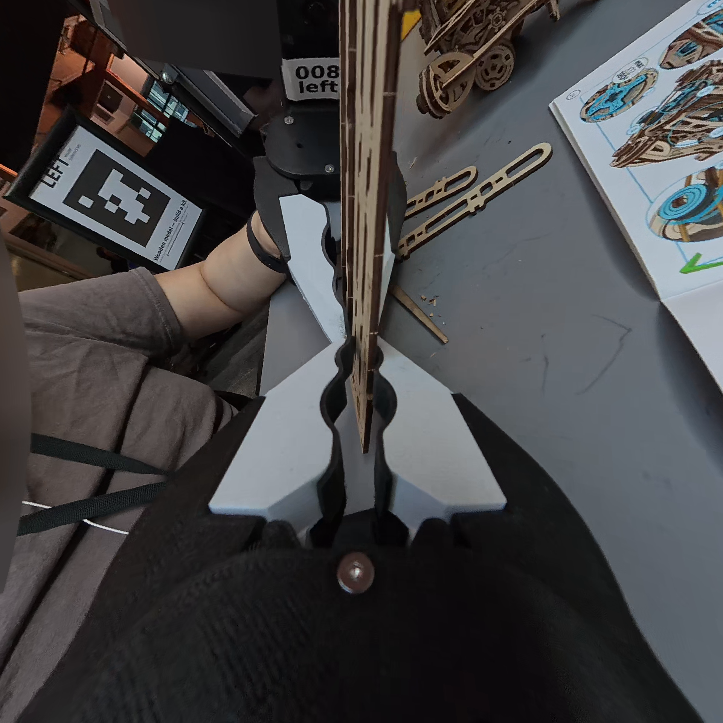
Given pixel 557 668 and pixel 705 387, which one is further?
pixel 705 387

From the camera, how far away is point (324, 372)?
106mm

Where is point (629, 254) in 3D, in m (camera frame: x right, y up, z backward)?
(0.110, 0.044, -0.124)

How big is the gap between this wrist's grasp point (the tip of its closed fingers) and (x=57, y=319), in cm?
36.8

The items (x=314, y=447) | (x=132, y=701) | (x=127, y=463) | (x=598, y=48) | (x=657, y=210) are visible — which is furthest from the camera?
(x=127, y=463)

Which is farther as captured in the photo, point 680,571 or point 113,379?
point 113,379

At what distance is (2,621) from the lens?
19.9 centimetres

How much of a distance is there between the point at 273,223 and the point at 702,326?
18.7 centimetres

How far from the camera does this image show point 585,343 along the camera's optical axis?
0.123 m

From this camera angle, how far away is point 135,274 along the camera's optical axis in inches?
14.69

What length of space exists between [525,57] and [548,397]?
255mm

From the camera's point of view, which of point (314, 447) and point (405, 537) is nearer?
point (314, 447)

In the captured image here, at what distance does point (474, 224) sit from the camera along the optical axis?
0.191 meters

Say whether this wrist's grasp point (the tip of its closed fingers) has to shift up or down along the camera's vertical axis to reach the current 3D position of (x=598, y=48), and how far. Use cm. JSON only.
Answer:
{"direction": "up", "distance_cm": 16.9}

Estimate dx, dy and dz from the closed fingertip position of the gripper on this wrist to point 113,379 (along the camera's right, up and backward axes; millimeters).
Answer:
(-260, -32, -167)

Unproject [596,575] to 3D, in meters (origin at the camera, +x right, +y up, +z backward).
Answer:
(0.041, -0.038, -0.053)

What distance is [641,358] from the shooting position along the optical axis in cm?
10.9

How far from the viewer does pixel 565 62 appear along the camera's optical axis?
19.0cm

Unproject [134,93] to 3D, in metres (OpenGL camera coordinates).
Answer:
(-3.383, 4.000, -4.522)

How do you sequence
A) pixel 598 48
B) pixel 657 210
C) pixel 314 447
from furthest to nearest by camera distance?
1. pixel 598 48
2. pixel 657 210
3. pixel 314 447

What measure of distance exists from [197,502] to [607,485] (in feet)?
0.407

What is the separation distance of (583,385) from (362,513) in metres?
0.117

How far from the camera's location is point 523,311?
146mm

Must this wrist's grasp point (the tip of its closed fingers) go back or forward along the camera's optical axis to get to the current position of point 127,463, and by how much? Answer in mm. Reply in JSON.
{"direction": "forward", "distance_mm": 123}

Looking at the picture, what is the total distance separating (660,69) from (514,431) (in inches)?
7.17

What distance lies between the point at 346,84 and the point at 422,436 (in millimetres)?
114

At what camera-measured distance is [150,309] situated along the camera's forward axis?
36.8cm
